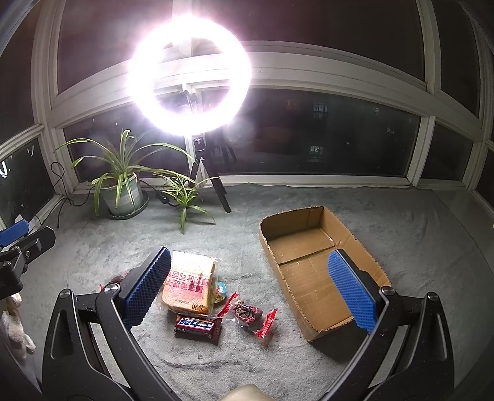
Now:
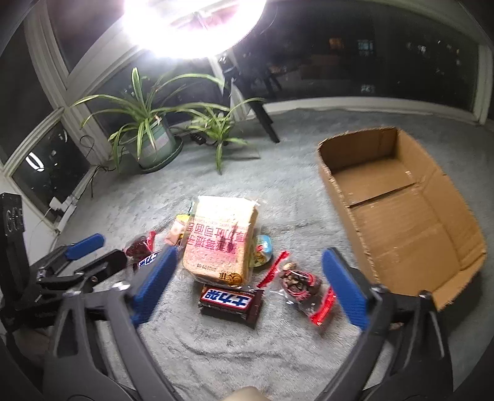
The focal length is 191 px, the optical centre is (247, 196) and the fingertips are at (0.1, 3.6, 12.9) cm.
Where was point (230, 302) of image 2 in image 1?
[199, 326]
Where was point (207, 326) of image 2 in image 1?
[181, 346]
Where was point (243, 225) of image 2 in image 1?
[206, 274]
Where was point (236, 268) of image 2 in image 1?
[202, 302]
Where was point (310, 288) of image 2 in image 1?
[254, 315]
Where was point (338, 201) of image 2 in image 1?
[272, 260]
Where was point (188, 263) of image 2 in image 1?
[166, 299]
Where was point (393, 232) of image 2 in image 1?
[314, 281]
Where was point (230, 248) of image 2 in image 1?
[198, 289]
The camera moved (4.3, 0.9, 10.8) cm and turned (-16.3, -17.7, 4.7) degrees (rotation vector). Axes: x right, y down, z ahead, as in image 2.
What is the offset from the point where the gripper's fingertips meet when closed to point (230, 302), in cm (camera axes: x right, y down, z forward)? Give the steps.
Match in image 1: (199, 326)
Lens distortion: too large to triangulate
Depth ~ 19.6 cm
Right of the camera ~ -1.9 cm
Down from the camera ~ 12.3 cm
Offset = (right, down, depth) - fingertips = (-1.9, 12.3, 19.6) - (0.1, 3.6, 12.9) = (-2.0, 8.7, 6.7) cm
Between the fingers? no
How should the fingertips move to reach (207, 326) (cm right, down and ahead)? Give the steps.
Match in image 1: (181, 346)
Lens distortion: too large to triangulate
Depth ~ 19.4 cm
Right of the camera ~ -5.1 cm
Down from the camera ~ 16.3 cm
Offset = (right, down, depth) - fingertips = (-5.1, 16.3, 19.4) - (0.1, 3.6, 12.9) = (-5.2, 12.7, 6.5) cm
Between the fingers? no
